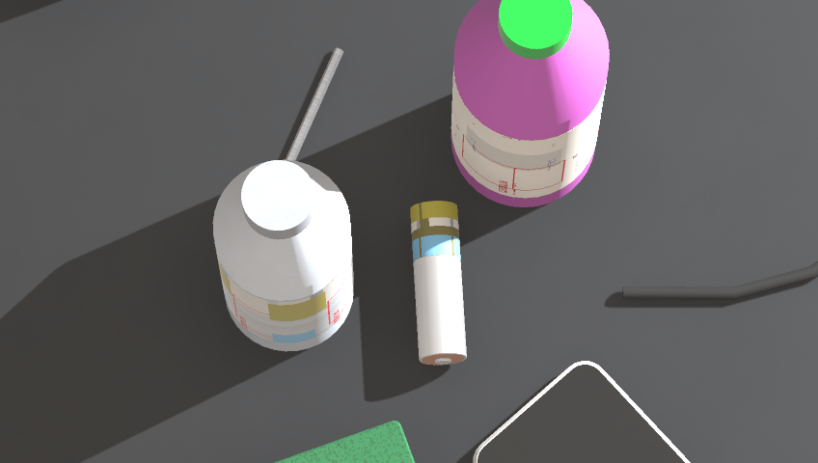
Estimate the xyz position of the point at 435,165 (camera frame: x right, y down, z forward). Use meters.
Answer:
(0.012, -0.030, 1.629)

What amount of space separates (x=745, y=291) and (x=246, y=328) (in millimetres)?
221

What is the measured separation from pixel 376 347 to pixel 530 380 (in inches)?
2.73

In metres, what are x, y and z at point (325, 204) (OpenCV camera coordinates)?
(-0.035, -0.011, 1.501)

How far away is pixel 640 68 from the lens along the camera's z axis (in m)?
1.64

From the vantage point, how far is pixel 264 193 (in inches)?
58.06

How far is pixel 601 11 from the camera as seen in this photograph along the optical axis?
165.0 cm

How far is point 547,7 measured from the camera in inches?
58.02

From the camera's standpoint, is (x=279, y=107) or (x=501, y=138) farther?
(x=279, y=107)

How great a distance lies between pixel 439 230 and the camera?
1.60m

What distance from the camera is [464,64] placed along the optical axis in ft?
4.97

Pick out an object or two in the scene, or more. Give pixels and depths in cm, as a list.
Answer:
- bottle (285, 255): 149.4 cm

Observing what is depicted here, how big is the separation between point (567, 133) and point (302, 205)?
0.422 feet

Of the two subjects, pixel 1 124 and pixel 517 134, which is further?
pixel 1 124

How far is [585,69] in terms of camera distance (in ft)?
4.94

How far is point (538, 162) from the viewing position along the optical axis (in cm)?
156.0

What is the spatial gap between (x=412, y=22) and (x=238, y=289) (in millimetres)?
182
